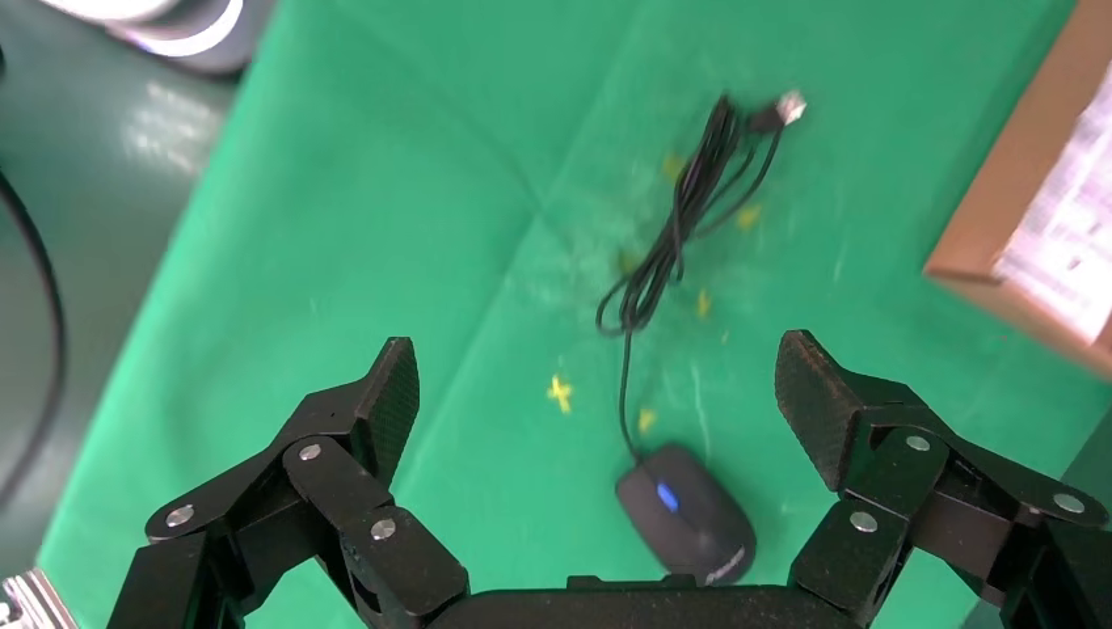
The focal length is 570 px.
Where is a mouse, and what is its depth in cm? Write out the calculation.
Location: (686, 511)
Endpoints: (651, 551), (722, 489)
Size in pixels = √((722 - 651)² + (551 - 489)²) = 94 px
Actual size ≈ 5.9 cm
Depth = focal length · actual size / size in pixels = 570 · 5.9 / 94 = 35.8 cm
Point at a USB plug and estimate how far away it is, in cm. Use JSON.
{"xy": [788, 106], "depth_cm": 31.5}
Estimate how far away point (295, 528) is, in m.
0.10
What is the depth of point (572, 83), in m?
0.30
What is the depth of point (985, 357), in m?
0.39
